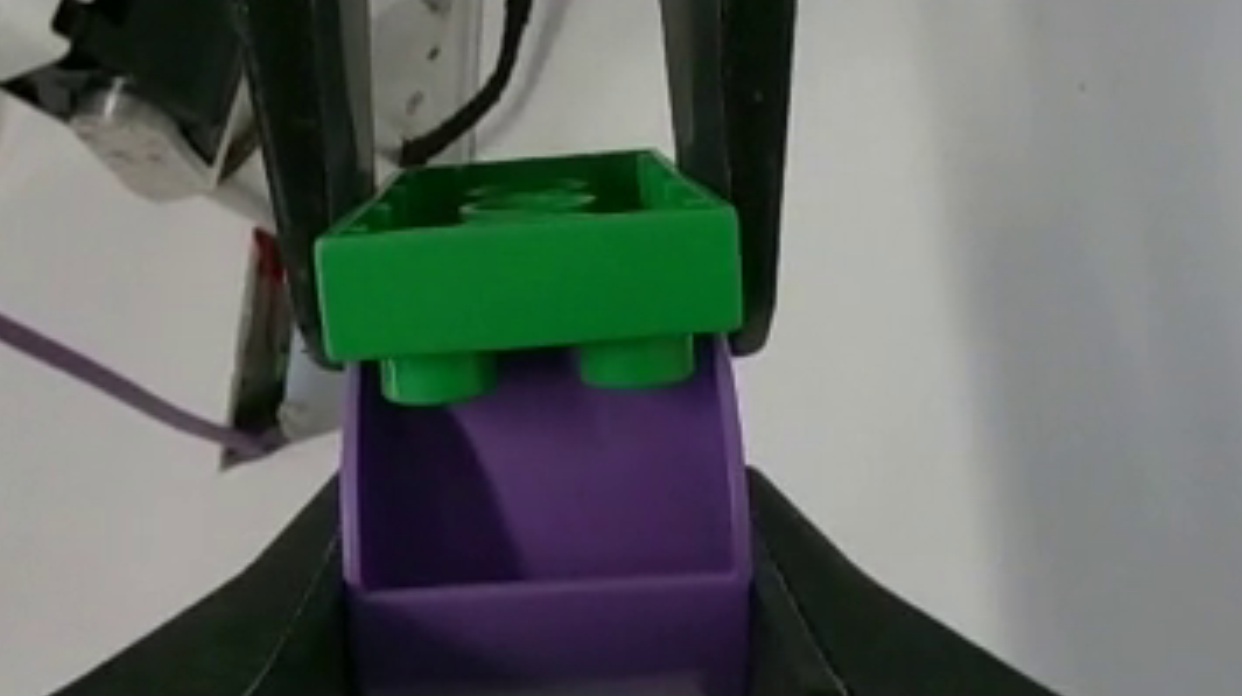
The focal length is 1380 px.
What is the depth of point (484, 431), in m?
0.118
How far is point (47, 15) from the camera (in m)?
0.423
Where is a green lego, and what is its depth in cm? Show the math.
Location: (603, 257)
Opposite edges: (323, 294), (735, 261)
Apparent span = √((735 − 323)² + (294 − 261)²) = 413 px
True span ≈ 3.2 cm
Distance = focal length × true span ÷ apparent span = 1380 × 3.2 ÷ 413 = 10.7 cm
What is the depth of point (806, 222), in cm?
42.7
